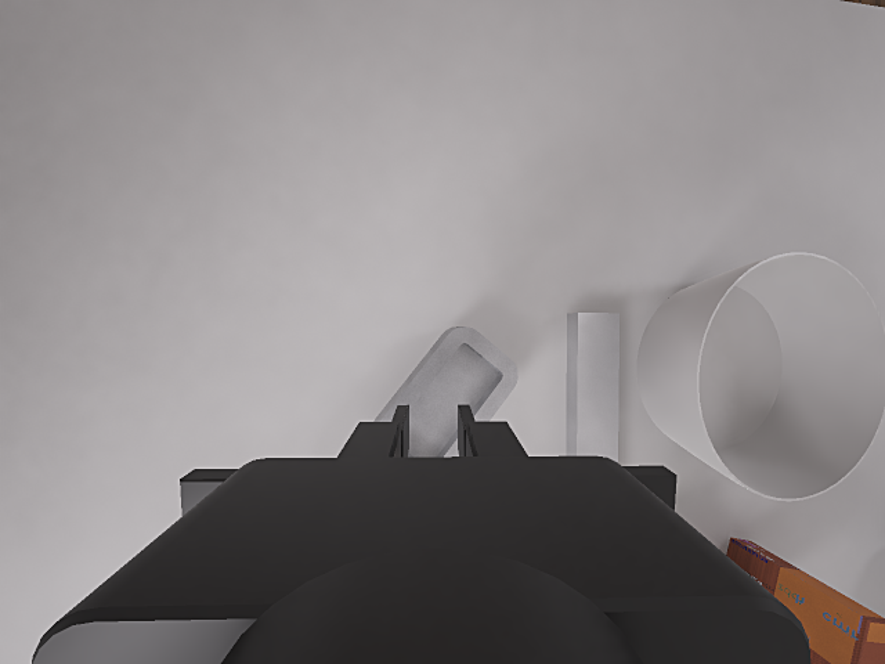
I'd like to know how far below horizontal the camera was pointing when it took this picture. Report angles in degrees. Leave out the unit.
79
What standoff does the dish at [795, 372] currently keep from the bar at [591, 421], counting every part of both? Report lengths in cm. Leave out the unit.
1.9
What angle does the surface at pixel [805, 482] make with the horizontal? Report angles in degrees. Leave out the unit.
82
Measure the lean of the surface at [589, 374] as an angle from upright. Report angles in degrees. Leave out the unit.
90
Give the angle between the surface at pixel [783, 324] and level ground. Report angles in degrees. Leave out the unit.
75
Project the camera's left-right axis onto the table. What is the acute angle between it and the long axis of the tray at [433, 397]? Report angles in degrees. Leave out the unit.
51
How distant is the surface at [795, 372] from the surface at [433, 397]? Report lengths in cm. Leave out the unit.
25.4
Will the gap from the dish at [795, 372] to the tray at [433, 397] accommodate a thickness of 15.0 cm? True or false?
false
